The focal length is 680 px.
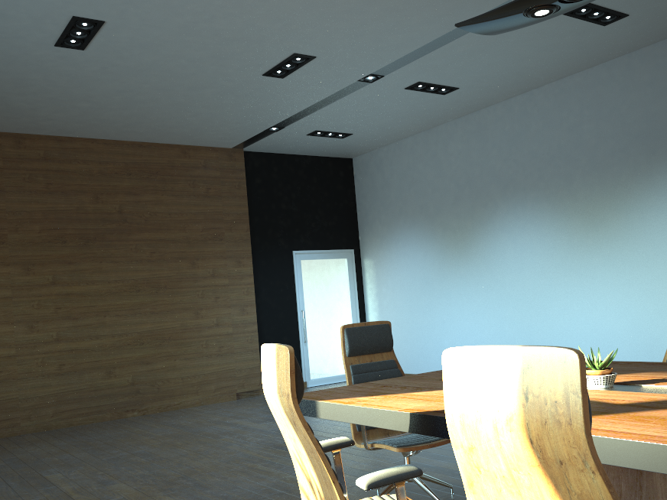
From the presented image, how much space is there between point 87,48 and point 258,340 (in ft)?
16.9

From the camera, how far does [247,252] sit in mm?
10106

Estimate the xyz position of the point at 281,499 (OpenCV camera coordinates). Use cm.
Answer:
(-35, 165, 438)

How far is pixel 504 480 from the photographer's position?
1.59 metres

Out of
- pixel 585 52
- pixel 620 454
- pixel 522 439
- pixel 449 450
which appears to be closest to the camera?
pixel 522 439

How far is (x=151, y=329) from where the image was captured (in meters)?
9.11

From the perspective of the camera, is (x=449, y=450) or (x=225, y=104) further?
(x=225, y=104)

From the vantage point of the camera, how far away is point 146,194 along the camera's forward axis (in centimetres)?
931

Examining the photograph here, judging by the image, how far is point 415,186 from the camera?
10.3 m

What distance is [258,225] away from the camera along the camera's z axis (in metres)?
10.4

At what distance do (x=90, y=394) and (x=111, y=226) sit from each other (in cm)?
221

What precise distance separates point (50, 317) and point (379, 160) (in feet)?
18.1

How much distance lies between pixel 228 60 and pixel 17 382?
466cm

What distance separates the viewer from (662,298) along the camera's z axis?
7228 mm

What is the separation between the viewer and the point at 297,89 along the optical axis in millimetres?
7726

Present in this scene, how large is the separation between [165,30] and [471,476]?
518cm

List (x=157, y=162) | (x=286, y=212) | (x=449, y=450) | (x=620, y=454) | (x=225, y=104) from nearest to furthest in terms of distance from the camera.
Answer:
(x=620, y=454) → (x=449, y=450) → (x=225, y=104) → (x=157, y=162) → (x=286, y=212)

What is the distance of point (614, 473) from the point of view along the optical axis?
2.66 meters

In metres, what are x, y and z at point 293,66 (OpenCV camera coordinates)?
(-0.41, -1.87, 7.03)

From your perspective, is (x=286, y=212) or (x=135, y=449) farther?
(x=286, y=212)

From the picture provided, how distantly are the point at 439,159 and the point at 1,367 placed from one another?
21.1ft

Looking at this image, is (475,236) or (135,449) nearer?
(135,449)

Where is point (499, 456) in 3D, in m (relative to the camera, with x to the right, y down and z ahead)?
(0.39, 0.48, 1.57)
